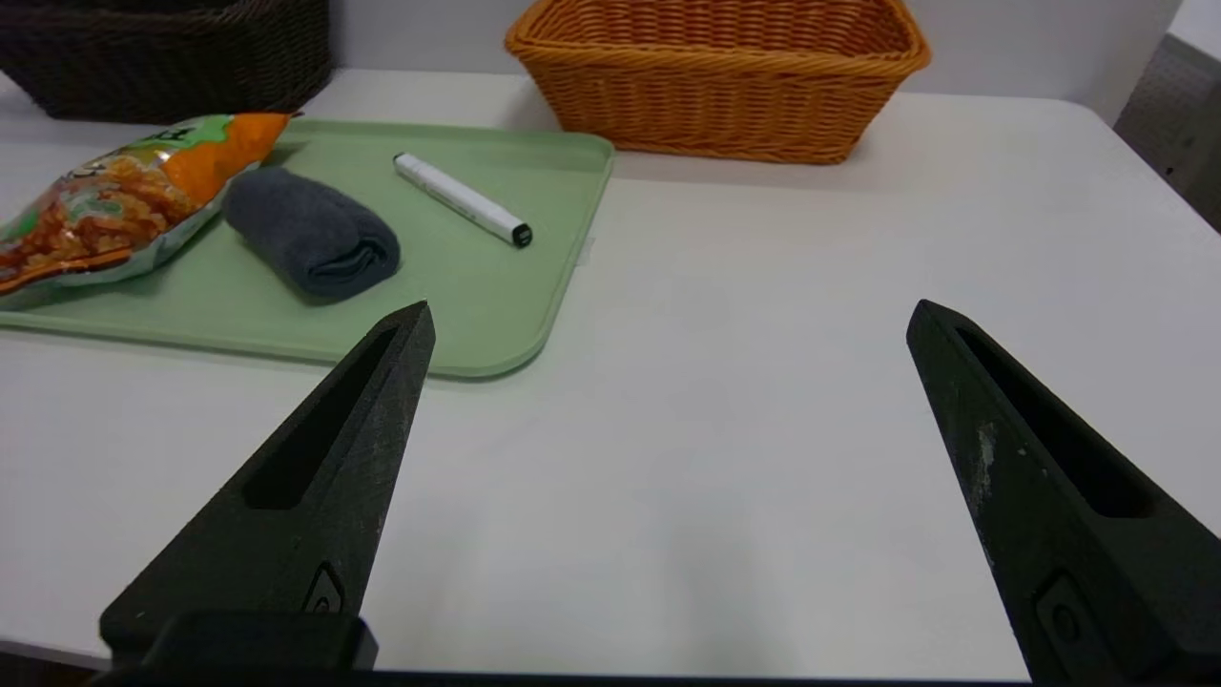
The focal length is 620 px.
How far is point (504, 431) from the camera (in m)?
0.28
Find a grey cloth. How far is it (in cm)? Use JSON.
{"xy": [328, 244], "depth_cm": 32.9}
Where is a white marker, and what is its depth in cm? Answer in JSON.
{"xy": [434, 182], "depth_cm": 42.2}
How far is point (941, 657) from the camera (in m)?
0.20
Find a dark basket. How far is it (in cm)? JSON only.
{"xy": [116, 60], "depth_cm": 49.1}
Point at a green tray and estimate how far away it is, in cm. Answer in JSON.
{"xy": [214, 301], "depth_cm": 35.1}
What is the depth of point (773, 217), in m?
0.41
